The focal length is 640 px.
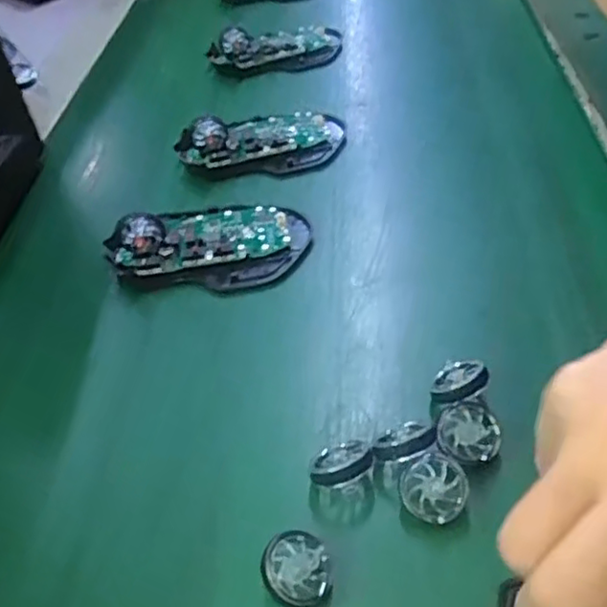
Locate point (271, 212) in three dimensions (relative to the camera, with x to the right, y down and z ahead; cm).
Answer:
(-2.0, -5.6, 39.5)

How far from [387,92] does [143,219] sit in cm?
25.7

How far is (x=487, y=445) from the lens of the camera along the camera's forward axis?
0.264 metres

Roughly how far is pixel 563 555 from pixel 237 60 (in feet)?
1.632

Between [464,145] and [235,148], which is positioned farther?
[464,145]

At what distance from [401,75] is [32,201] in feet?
1.038

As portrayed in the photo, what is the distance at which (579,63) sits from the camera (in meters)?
0.521

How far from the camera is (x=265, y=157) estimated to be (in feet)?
1.455

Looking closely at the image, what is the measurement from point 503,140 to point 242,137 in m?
0.191

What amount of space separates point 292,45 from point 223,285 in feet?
1.002

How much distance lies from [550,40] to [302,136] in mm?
265

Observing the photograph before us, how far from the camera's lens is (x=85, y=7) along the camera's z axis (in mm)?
764

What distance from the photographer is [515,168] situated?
454mm

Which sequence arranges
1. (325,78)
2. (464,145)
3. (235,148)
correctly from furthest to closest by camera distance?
(325,78) > (464,145) > (235,148)

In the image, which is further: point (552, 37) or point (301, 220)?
point (552, 37)

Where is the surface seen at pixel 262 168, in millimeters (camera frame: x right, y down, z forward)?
(-28, -93, 442)

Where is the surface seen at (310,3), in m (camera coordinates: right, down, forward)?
(0.008, -0.319, 0.684)

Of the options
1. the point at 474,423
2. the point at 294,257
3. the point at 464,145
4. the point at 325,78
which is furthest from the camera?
the point at 325,78

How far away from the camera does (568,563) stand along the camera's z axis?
0.522ft

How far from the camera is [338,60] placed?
564 millimetres

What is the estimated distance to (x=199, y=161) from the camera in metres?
0.449

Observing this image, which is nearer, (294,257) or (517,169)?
(294,257)

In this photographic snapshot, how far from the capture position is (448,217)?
0.457 meters
